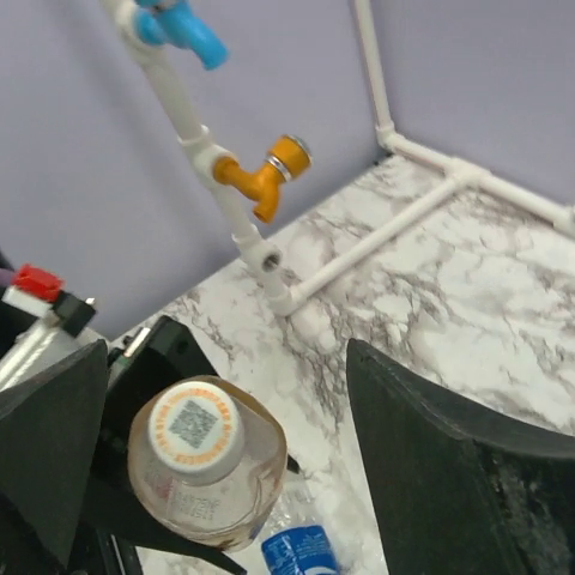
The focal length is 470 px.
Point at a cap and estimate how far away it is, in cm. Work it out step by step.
Location: (195, 422)
Edges: (162, 395), (234, 467)
Size in the image = √((234 − 162)² + (467 − 395)²) = 102 px
Actual size ≈ 3.2 cm
Depth = focal length × actual size / size in the image = 470 × 3.2 / 102 = 14.7 cm
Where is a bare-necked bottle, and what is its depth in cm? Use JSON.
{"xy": [206, 446], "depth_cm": 14.4}
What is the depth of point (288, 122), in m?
0.775
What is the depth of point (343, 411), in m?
0.587
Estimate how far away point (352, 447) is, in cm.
55.5
